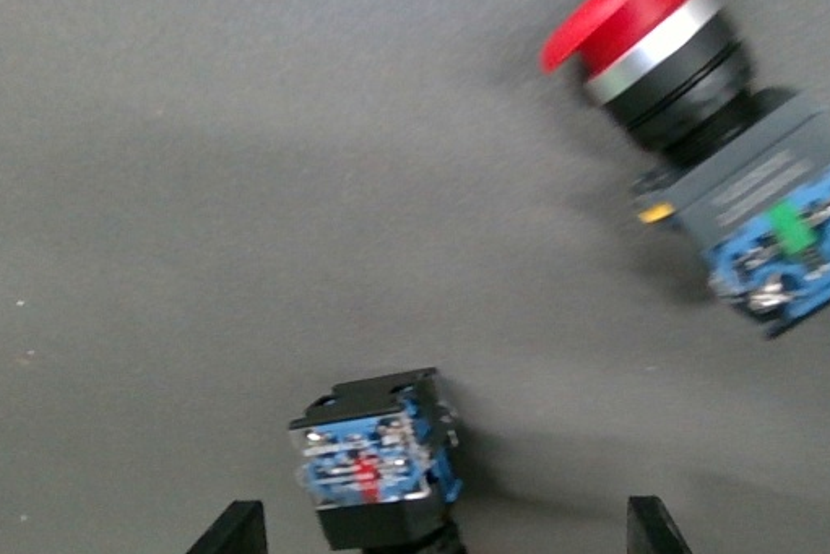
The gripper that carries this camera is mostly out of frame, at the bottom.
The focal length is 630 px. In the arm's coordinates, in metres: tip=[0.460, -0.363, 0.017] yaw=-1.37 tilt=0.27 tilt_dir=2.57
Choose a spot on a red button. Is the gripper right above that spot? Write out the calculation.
Red button: at (390, 523)
Going straight down, the gripper lands at: (456, 522)
Offset right in the image ≈ -0.014 m
Offset up in the image ≈ 0.006 m
Image right, in the arm's axes = (cos(yaw), sin(yaw)) = (cos(-1.37), sin(-1.37)) = (0.199, -0.980)
Image up, in the arm's axes = (-sin(yaw), cos(yaw)) = (0.980, 0.199)
Move = offset right * image right + offset up * image up = -0.014 * (0.199, -0.980) + 0.006 * (0.980, 0.199) = (0.003, 0.015) m
Goal = tip + move = (0.460, -0.363) + (0.003, 0.015) = (0.463, -0.348) m
Distance to move = sqrt(0.003^2 + 0.015^2) = 0.015 m
Lined up (within 0.02 m)? 0.015 < 0.02, so yes
